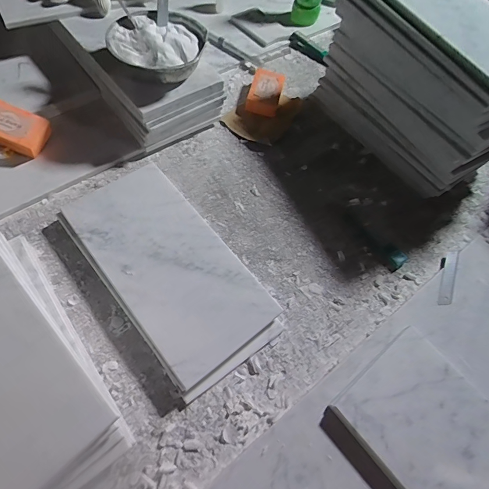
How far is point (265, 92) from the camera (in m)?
0.647
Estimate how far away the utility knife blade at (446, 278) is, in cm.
52.4
